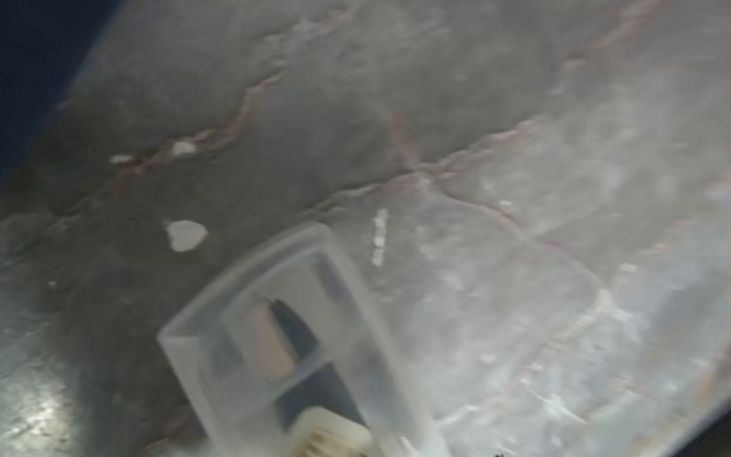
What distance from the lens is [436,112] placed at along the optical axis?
0.366ft

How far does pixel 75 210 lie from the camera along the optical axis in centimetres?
8.5

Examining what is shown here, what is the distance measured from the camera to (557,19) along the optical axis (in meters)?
0.119

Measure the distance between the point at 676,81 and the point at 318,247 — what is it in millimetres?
119

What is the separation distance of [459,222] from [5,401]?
0.109 m

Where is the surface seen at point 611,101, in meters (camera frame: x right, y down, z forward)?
(0.070, -0.033, 0.133)

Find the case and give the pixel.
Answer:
(332, 414)

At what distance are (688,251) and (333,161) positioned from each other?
0.441ft

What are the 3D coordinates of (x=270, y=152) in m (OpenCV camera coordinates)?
(-0.021, -0.015, 0.098)

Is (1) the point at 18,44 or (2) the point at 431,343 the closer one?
(1) the point at 18,44

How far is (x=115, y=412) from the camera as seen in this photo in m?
0.096

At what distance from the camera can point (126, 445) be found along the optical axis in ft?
0.323

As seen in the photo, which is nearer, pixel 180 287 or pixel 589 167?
pixel 180 287

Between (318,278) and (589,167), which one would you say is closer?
(318,278)

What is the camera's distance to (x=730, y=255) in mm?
172

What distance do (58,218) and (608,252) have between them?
15.0cm

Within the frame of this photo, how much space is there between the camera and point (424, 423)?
132mm

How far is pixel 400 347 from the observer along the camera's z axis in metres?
0.123
